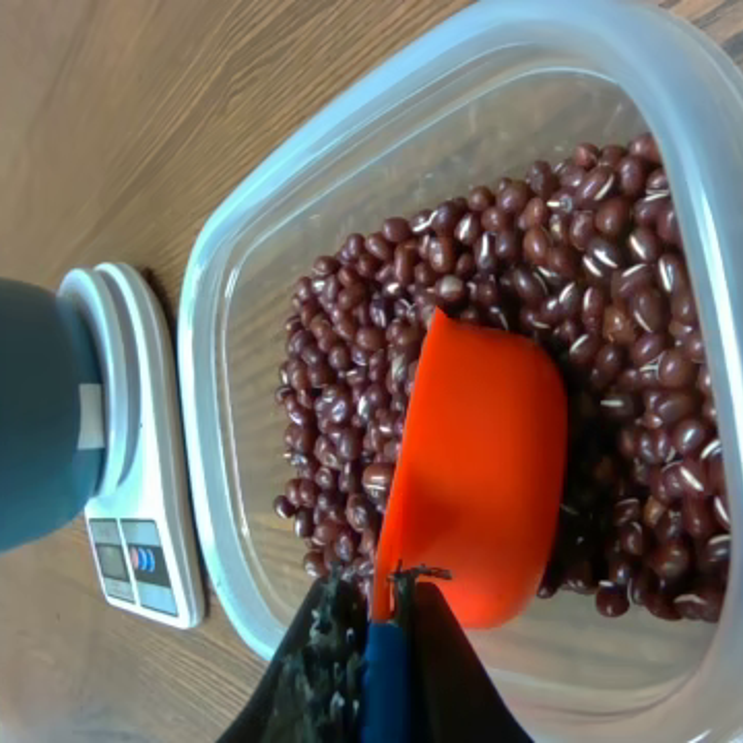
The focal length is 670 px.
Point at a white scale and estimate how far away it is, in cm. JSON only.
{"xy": [139, 508], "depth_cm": 38.4}
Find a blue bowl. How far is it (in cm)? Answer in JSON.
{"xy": [19, 364], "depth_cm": 33.2}
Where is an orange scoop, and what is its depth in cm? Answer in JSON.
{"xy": [477, 475], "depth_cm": 12.0}
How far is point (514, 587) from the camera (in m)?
0.123
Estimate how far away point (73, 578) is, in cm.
59.7
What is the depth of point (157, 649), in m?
0.433
